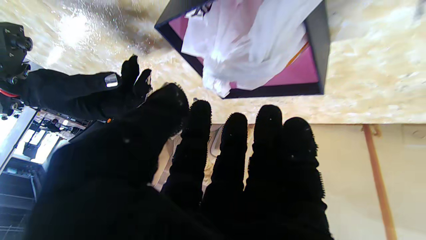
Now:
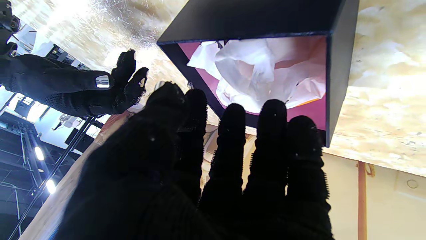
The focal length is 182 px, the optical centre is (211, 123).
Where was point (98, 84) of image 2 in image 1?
[107, 84]
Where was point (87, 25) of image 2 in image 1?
[86, 45]
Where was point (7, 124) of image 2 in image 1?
[16, 169]
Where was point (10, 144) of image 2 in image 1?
[22, 188]
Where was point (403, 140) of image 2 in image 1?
[395, 87]
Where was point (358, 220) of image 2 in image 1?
[375, 181]
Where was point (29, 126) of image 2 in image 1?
[38, 168]
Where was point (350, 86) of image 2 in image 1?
[333, 42]
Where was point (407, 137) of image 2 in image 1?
[398, 83]
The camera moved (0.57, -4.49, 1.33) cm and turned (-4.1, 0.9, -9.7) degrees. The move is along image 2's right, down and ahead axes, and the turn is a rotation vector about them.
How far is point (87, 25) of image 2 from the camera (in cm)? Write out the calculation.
Match in image 1: (86, 45)
Lens distortion: small
With the camera's turn undone = (86, 45) rotated by (4.1, -0.9, 9.7) degrees = (94, 7)
Disparity in y = 7 - 25 = -18 px
Pixels from centre = 7 - 123 = -116 px
Depth = (focal length * move down - pixels from centre * move ahead) / disparity = (182 * (-4.49) - (-116) * 1.33) / (-18) = (-817.18 - (-154.28)) / (-18) = -662.9 / (-18) = 36.8 cm
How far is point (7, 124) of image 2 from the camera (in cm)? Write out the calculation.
Match in image 1: (16, 169)
Lens distortion: too large to triangulate
Depth by eye ~ 376.2 cm
